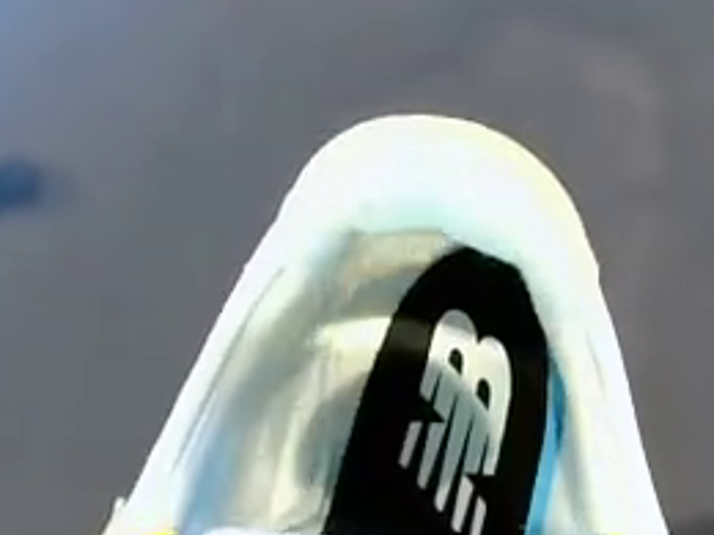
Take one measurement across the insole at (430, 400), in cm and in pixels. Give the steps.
True span ≈ 4.3 cm
Edges: (367, 386), (543, 425)
Span in pixels = √((543 − 367)² + (425 − 386)²) = 180 px
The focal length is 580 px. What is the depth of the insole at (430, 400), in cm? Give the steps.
Depth = focal length × true span ÷ span in pixels = 580 × 4.3 ÷ 180 = 13.9 cm
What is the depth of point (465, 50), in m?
0.233
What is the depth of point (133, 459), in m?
0.194
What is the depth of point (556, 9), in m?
0.239
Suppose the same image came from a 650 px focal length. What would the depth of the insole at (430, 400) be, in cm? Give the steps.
Depth = focal length × true span ÷ span in pixels = 650 × 4.3 ÷ 180 = 15.5 cm
